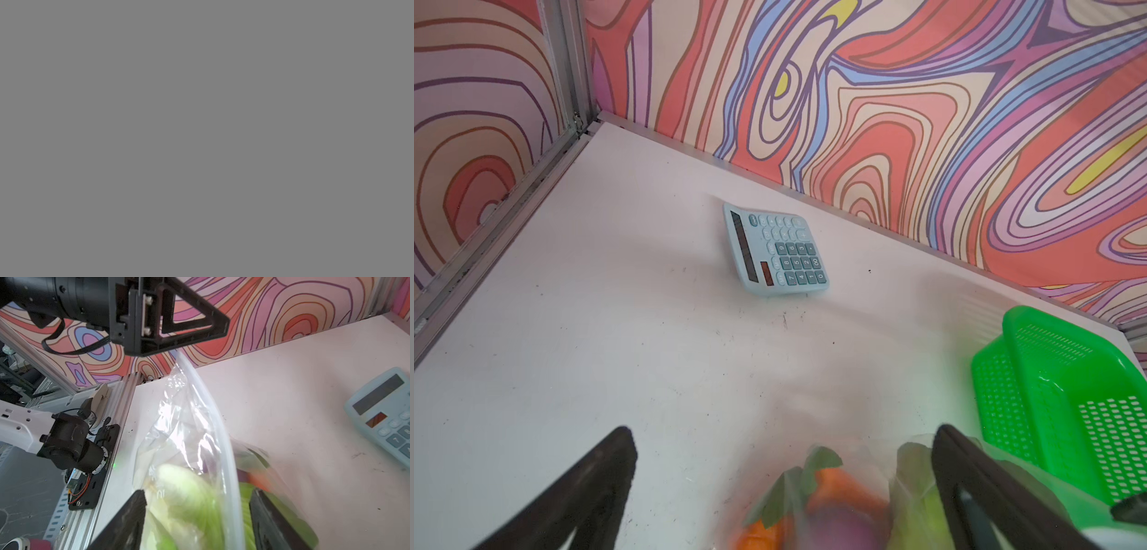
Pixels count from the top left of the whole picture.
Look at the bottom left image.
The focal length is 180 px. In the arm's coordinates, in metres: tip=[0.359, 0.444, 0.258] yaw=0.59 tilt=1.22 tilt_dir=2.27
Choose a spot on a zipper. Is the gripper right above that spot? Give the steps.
Zipper: pixel (224, 431)
Going straight down, the gripper lands at: (242, 541)
Offset right in the image ≈ 0.021 m, ignoring height (the point only appears left of the landing spot because of the viewpoint)
Offset up in the image ≈ 0.031 m
Image right, in the arm's axes = (cos(yaw), sin(yaw)) = (cos(0.59), sin(0.59)) = (0.831, 0.556)
Image up, in the arm's axes = (-sin(yaw), cos(yaw)) = (-0.556, 0.831)
Move = offset right × image right + offset up × image up = 0.021 × (0.831, 0.556) + 0.031 × (-0.556, 0.831) = (0.000, 0.037) m
Goal = tip + move = (0.359, 0.444) + (0.000, 0.037) = (0.359, 0.481) m
Length of the move = √(0.000² + 0.037²) = 0.037 m
Lined up (within 0.02 m)? 0.037 ≥ 0.02, so no
